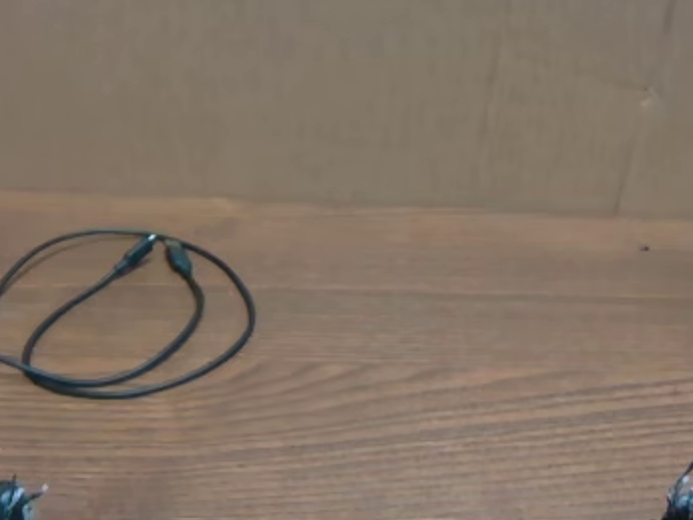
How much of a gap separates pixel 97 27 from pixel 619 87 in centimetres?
45.7

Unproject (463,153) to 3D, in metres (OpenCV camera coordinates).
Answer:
(0.109, -0.099, 0.612)

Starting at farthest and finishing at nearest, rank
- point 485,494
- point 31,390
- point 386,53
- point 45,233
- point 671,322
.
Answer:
1. point 386,53
2. point 45,233
3. point 671,322
4. point 31,390
5. point 485,494

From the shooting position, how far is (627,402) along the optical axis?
1.259 feet

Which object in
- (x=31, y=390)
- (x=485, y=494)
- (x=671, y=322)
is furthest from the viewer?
(x=671, y=322)

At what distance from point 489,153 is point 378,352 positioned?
0.276 m

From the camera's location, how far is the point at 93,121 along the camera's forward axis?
589 millimetres

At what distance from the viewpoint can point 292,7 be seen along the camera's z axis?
553 mm

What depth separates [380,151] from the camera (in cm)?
60.8

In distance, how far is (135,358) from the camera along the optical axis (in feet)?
1.296

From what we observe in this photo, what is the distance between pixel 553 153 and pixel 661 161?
0.107 metres

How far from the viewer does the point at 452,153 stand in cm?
61.1

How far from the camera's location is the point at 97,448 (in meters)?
0.327

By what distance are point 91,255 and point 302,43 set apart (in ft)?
0.815

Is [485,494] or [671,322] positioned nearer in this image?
[485,494]

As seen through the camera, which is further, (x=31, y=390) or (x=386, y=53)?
(x=386, y=53)

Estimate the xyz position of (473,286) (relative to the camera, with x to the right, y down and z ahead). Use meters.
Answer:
(0.097, 0.020, 0.498)

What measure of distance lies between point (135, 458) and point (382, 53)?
39.7 centimetres

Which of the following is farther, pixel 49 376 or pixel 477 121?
pixel 477 121

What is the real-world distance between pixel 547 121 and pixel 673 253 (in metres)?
0.163

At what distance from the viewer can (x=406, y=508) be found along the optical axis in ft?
1.000

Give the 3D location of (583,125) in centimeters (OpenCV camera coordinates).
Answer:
(21.9, -12.4, 60.4)

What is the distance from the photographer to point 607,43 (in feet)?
1.881
